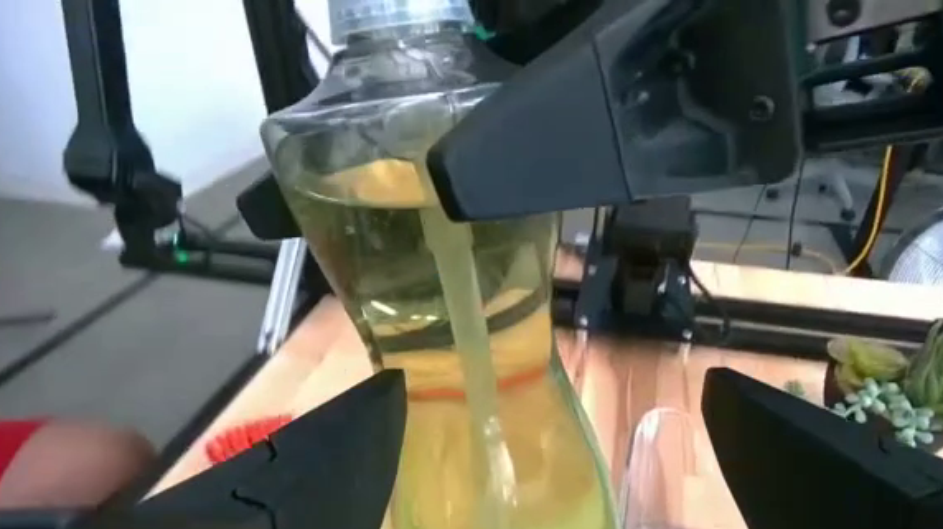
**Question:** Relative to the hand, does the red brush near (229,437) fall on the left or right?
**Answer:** left

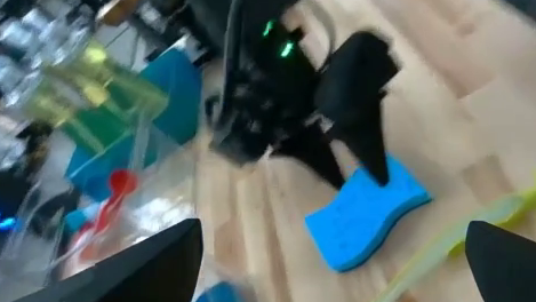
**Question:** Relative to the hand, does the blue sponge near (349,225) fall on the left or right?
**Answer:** right

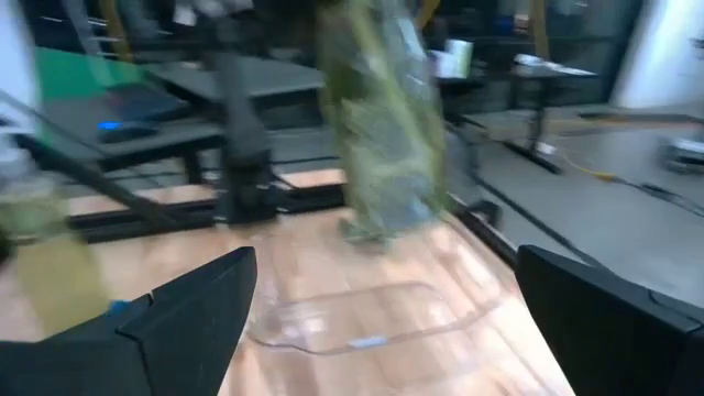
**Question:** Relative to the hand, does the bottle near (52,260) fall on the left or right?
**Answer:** left

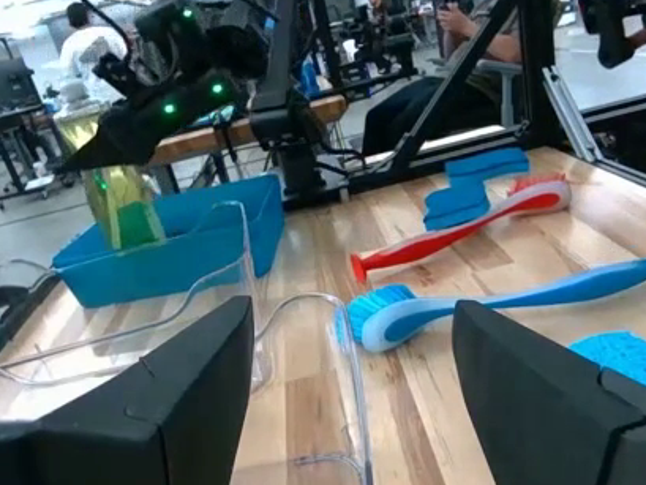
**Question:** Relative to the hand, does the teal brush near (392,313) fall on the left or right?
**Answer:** right

